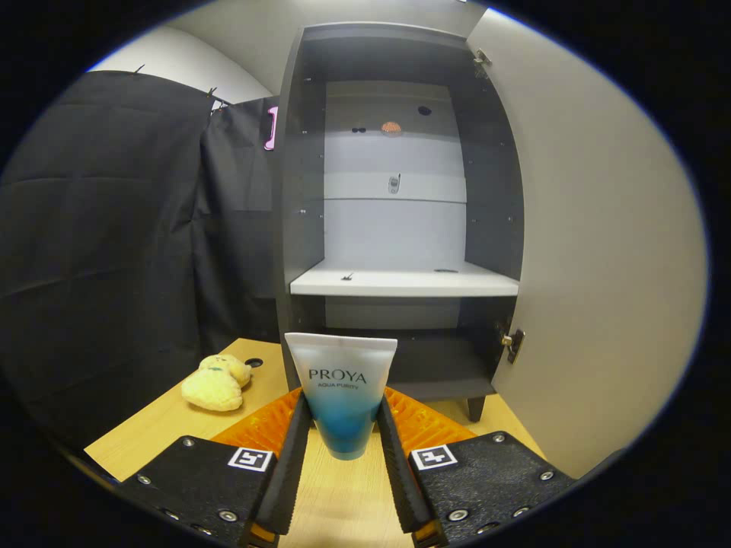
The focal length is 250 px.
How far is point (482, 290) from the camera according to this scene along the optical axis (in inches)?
6.26

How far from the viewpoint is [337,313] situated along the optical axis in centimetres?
30.7

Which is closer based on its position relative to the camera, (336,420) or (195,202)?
(336,420)

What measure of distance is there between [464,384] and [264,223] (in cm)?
47.2

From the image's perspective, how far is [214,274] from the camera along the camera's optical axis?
19.11 inches

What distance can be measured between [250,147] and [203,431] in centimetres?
63.9

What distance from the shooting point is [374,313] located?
1.005ft

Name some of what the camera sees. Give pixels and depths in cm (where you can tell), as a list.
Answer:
- cabinet door [600,251]
- tube [341,392]
- pale shelf [402,281]
- orange ribbed mat [413,418]
- hinge [513,344]
- wooden table [173,427]: 15.6 cm

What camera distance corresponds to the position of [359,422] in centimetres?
10.6

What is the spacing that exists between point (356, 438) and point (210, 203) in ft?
1.929

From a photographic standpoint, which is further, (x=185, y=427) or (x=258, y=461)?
(x=185, y=427)

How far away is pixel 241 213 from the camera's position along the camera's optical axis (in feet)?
1.558

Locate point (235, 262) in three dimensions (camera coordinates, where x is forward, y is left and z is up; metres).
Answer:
(0.480, 0.274, 0.031)

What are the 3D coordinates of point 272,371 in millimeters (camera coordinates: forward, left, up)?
(303, 127, -153)

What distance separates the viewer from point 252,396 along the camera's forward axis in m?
0.242

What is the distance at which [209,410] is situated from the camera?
0.656ft

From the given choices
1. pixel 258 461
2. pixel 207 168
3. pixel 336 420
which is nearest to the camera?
pixel 258 461

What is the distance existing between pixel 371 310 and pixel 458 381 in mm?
149
